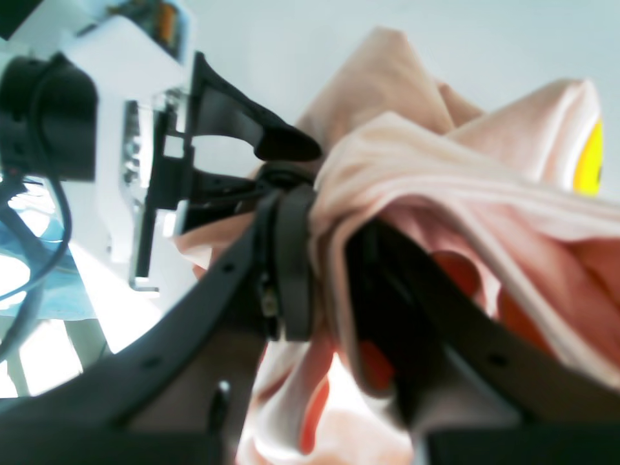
the surface at (98, 392) depth (cm) = 5.4
the surface at (537, 382) depth (cm) = 5.2
the surface at (150, 380) depth (cm) = 5.6
the surface at (535, 390) depth (cm) = 5.1
the surface at (465, 343) depth (cm) = 6.0
